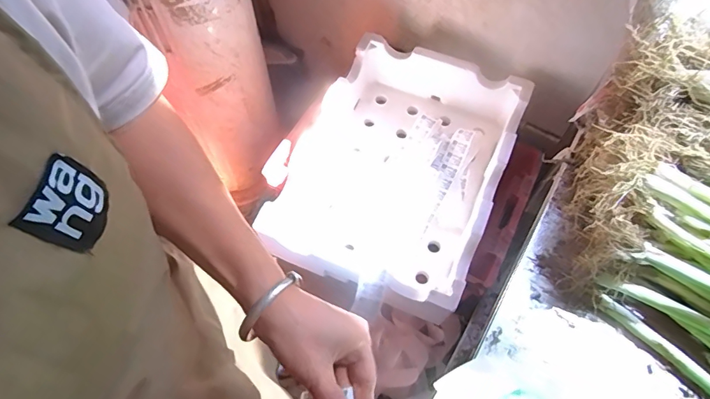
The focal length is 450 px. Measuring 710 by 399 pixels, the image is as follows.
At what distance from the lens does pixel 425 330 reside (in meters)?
1.27

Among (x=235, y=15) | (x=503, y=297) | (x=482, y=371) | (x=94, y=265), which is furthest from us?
(x=235, y=15)

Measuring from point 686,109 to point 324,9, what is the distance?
1093 millimetres

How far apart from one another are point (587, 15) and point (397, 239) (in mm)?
610

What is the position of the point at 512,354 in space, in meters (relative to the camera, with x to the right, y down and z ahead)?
(0.160, 0.156, 0.455)

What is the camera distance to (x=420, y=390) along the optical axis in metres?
1.17

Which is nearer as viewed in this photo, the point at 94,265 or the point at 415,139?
the point at 94,265

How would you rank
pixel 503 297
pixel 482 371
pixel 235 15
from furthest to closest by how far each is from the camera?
pixel 235 15, pixel 503 297, pixel 482 371

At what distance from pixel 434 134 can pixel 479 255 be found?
327mm

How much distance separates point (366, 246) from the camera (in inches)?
41.57

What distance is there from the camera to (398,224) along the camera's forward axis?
1.08m

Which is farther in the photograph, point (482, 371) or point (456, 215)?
point (456, 215)

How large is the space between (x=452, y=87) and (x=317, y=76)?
1.885 feet

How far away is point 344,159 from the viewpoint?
120.8 centimetres

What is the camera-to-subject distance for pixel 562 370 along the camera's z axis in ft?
1.46

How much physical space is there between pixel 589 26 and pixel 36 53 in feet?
3.21

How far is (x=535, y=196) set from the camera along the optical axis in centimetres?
103.3

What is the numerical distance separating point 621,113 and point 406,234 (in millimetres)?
627

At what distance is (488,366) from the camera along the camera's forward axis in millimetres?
446

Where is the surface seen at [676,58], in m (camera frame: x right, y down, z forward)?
(0.323, -0.141, 0.453)

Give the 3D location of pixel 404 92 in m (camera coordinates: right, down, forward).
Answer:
(0.138, -0.301, 1.260)

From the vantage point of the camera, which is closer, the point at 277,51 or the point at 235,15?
the point at 235,15

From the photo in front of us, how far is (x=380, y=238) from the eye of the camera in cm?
106.7
